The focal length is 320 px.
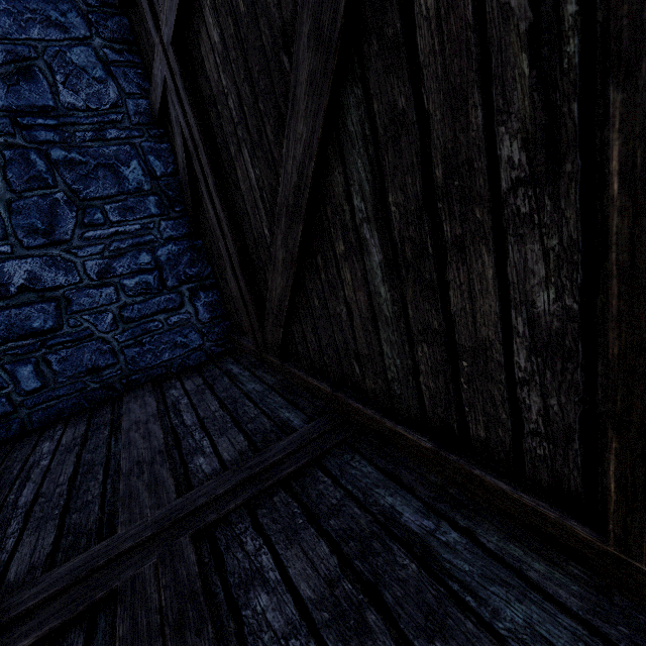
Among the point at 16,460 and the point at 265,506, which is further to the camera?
the point at 16,460

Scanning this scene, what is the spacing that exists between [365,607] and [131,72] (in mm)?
5198

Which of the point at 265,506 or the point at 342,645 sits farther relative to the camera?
the point at 265,506

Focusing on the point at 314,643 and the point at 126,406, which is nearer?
the point at 314,643

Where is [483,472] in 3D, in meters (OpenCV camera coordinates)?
(0.64, 0.59, 1.28)

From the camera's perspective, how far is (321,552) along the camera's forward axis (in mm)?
1437

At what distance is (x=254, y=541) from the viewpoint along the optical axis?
61.9 inches

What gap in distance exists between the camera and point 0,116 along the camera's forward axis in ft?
10.5

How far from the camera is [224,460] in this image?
2219 millimetres

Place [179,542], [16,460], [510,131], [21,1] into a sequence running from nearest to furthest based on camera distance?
[510,131] → [179,542] → [16,460] → [21,1]

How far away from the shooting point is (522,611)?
1.07 m

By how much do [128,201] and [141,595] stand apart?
386 centimetres

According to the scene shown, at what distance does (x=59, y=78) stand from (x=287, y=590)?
4946 mm

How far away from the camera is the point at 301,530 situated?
157 cm

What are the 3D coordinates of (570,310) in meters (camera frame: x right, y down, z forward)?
(0.68, -0.03, 0.89)

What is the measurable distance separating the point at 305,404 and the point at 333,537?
4.08 feet

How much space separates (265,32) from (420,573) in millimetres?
2527

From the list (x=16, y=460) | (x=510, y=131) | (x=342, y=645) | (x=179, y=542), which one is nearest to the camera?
(x=510, y=131)

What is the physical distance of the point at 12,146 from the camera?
3.26 metres

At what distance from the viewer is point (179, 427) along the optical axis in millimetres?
2820

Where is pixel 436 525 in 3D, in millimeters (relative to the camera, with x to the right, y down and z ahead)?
(502, 895, 1429)

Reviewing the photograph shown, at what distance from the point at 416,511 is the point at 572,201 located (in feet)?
4.59

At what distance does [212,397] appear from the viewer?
128 inches
